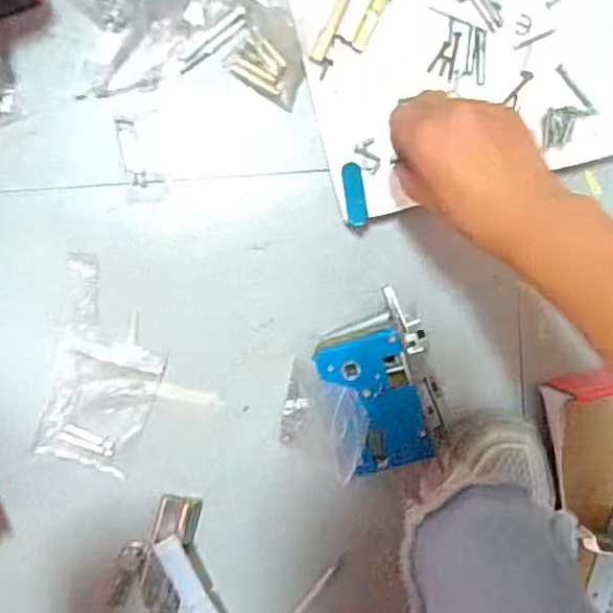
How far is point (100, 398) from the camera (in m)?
0.46
